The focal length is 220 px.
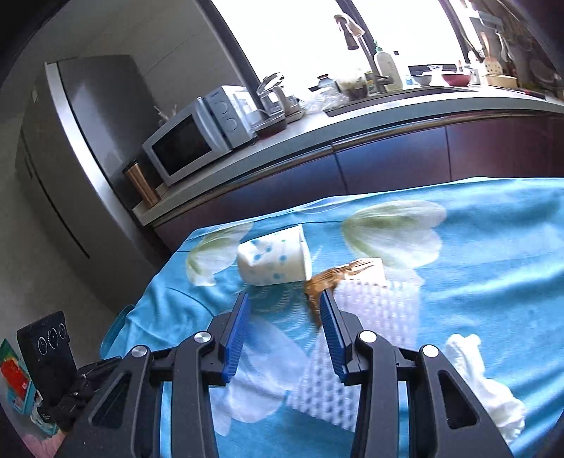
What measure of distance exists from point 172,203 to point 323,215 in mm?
585

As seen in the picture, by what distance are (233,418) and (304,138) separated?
569mm

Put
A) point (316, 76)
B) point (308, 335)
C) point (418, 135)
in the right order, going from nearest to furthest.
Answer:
point (308, 335)
point (418, 135)
point (316, 76)

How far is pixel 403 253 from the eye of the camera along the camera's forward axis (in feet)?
0.68

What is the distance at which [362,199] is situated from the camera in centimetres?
28.7

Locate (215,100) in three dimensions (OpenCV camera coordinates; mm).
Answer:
(-245, -510, 620)

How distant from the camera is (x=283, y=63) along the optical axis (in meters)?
0.85

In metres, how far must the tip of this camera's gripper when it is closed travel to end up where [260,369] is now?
0.10

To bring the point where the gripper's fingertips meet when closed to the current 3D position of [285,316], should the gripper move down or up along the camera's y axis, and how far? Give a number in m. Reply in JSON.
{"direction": "down", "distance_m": 0.039}

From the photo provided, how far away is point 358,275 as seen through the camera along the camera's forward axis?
7.66 inches

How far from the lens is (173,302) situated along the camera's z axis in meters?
0.32

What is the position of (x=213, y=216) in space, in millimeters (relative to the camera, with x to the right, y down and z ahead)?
(-233, -91, 687)

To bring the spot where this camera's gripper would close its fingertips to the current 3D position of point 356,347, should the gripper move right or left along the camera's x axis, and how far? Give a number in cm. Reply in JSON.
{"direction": "right", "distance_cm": 2.7}

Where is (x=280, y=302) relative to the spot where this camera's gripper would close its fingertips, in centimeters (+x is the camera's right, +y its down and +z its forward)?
(-0.6, 2.9, 10.6)

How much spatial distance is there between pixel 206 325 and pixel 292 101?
3.057 feet

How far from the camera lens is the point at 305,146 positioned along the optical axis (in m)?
0.52

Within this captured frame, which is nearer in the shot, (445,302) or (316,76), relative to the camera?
(445,302)

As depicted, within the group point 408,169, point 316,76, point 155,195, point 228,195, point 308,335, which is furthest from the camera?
point 316,76

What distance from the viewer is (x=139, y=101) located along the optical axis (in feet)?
2.54

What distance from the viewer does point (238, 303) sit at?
0.11 metres

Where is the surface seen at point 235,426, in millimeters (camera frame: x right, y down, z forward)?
(-43, 161, 137)

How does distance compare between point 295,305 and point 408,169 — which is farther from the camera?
point 408,169

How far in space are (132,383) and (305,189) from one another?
23.27 inches

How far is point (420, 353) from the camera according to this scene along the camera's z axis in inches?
2.47

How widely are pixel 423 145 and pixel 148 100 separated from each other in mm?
1323

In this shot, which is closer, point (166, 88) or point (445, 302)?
point (445, 302)

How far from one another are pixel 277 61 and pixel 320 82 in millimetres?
285
